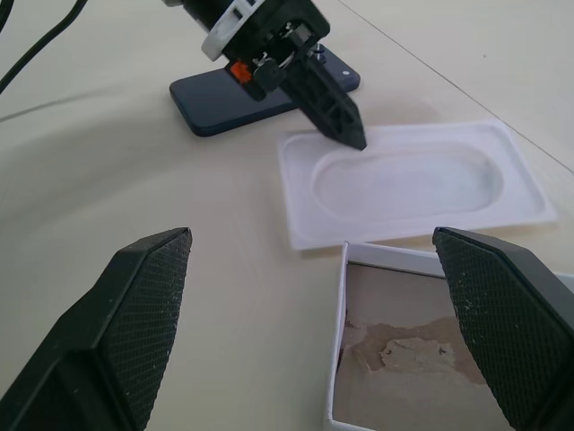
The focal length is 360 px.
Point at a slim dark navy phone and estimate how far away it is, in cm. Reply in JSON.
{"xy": [213, 105], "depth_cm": 29.0}
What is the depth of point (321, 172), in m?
0.26
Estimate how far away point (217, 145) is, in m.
0.28
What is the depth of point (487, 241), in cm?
8.2
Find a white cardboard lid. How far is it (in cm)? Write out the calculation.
Position in the image: (425, 177)
Edge pixels: (284, 193), (527, 165)
Size in the image = sqrt((527 - 284)^2 + (193 - 165)^2) = 245 px
True size ≈ 18.3 cm
Depth = focal length * true size / size in the image = 360 * 18.3 / 245 = 26.9 cm
